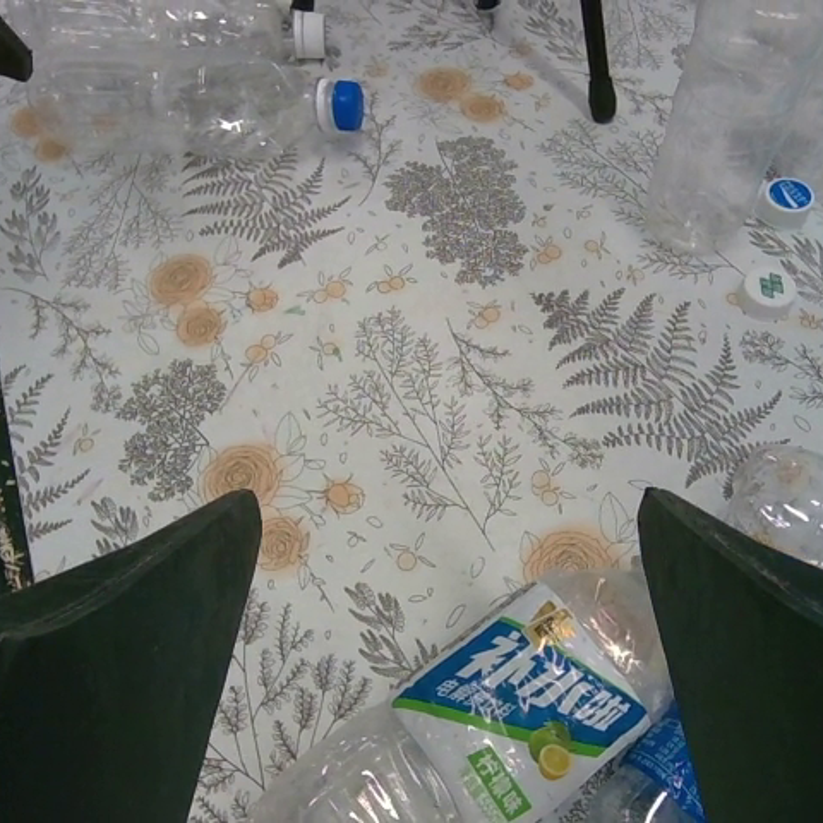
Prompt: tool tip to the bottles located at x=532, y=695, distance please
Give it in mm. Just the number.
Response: 113

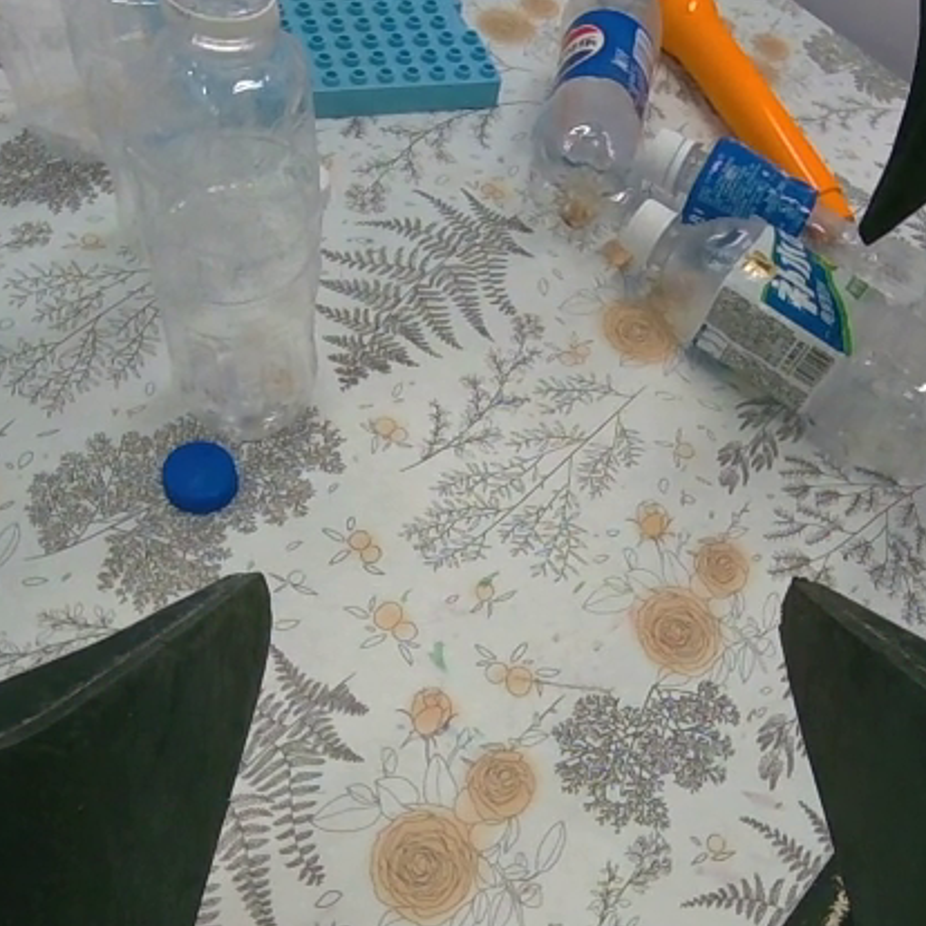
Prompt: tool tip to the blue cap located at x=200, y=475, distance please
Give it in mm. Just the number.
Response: 259

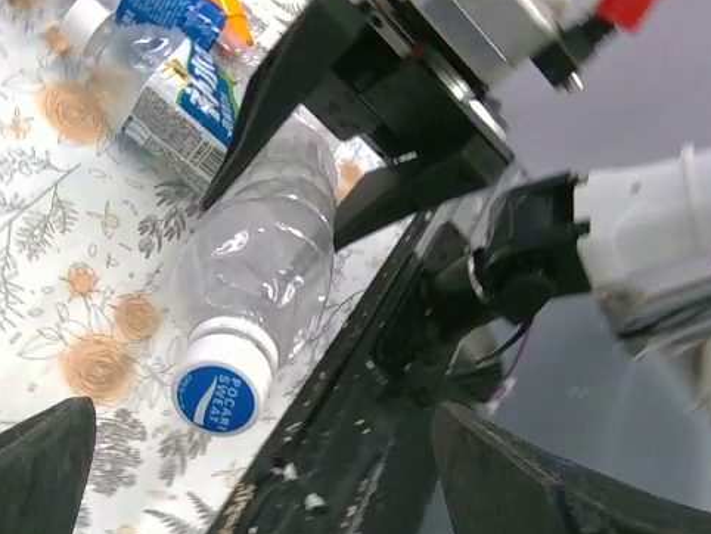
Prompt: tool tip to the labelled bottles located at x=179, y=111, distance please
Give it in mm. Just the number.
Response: 259

